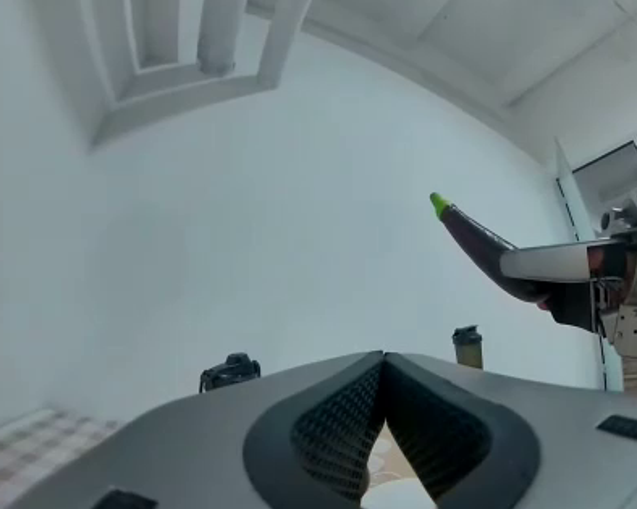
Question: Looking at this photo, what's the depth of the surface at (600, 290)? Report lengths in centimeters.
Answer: 12.2cm

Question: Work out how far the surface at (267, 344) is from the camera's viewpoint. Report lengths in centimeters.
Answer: 66.2cm

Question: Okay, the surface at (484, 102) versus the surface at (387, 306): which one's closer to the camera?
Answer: the surface at (387, 306)

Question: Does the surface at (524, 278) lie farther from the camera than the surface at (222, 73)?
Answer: no

